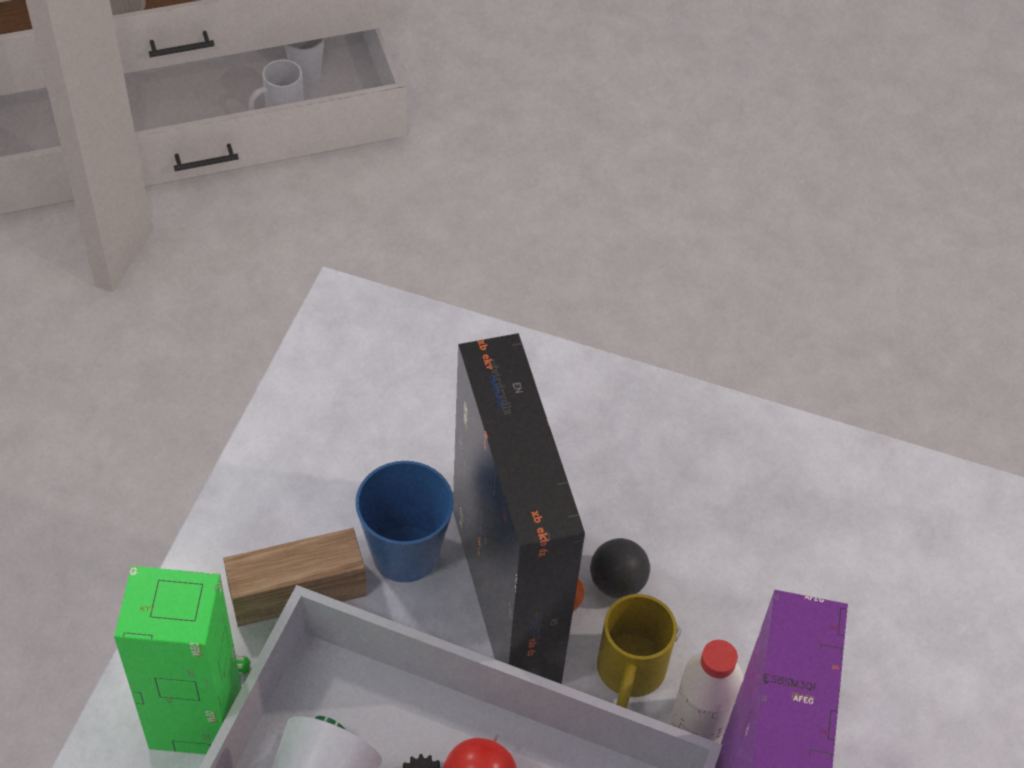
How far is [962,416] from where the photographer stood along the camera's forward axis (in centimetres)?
274.8

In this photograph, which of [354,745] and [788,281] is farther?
[788,281]

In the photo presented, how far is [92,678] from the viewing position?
7.916 feet

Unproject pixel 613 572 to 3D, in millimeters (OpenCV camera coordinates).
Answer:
(94, 174, 1579)

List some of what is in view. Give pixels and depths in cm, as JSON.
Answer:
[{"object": "mug", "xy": [636, 636], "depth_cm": 159.3}, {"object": "block", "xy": [290, 567], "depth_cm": 156.1}]

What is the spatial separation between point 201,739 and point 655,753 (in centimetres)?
39.6

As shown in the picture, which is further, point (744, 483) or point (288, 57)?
point (288, 57)

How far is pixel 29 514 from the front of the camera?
2564mm

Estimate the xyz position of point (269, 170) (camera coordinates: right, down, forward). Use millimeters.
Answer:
(-425, -374, 2991)

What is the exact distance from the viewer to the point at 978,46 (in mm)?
3259

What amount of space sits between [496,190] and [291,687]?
157.5cm

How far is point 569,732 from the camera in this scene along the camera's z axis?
5.025 ft

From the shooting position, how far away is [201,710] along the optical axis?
143.4cm

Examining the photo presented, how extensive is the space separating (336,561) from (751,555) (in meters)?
0.403

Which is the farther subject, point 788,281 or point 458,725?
point 788,281

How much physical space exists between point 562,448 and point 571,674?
0.818 feet

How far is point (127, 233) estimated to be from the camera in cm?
279.8

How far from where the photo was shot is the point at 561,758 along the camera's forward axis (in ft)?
4.986
